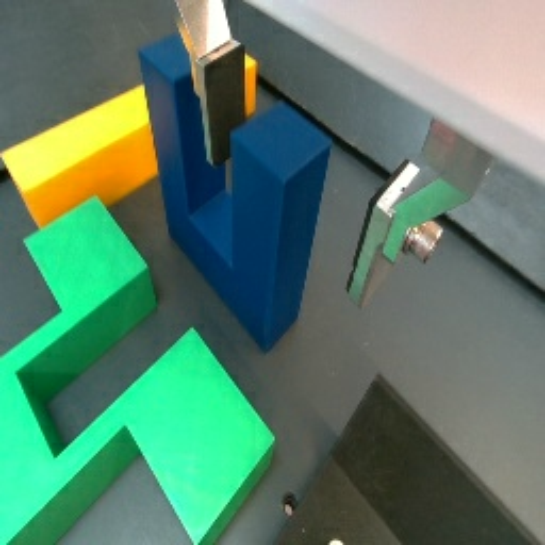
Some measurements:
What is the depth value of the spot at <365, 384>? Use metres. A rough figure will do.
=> 0.20 m
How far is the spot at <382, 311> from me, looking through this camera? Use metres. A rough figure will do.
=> 0.22 m
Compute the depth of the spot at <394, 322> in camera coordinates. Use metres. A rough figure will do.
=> 0.22 m
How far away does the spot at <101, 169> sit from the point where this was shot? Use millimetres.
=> 232 mm
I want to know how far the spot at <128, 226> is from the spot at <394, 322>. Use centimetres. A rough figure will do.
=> 19 cm
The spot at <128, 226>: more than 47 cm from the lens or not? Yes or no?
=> no
